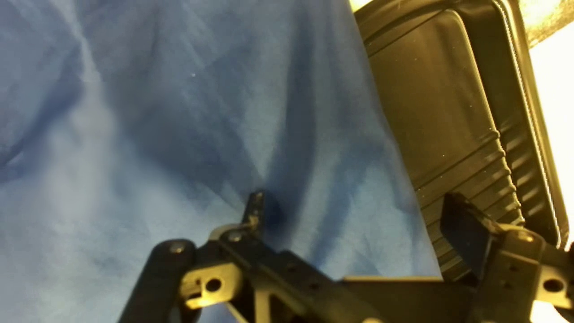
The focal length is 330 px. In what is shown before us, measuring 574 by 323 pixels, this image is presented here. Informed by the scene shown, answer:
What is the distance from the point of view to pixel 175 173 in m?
0.15

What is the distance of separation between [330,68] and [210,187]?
0.254 ft

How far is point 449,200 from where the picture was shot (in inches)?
5.98

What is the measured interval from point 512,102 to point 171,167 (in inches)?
8.54

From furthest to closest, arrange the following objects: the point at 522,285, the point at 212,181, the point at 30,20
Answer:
the point at 212,181 > the point at 30,20 > the point at 522,285

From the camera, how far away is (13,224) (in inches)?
5.16

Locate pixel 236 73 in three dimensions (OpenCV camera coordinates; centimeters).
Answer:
(-2.2, -3.8, 13.9)

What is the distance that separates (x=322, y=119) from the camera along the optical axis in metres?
0.15

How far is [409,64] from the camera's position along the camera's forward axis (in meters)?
0.20

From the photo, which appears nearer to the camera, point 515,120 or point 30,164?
point 30,164

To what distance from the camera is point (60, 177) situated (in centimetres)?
12.9

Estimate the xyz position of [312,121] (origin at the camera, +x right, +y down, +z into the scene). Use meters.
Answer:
(0.011, -0.019, 0.150)

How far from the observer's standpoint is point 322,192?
6.30 inches

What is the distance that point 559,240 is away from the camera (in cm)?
25.2

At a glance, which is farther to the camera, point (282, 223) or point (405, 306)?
point (282, 223)

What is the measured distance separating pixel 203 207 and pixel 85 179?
51mm

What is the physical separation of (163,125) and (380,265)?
0.13 m

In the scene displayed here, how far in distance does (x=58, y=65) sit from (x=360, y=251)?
154 mm

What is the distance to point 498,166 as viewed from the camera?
0.25 m

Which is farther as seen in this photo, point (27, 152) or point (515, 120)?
point (515, 120)

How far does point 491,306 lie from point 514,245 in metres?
0.04

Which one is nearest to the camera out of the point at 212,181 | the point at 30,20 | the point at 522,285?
the point at 522,285

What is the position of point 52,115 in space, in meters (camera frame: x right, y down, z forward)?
(-0.088, -0.018, 0.123)
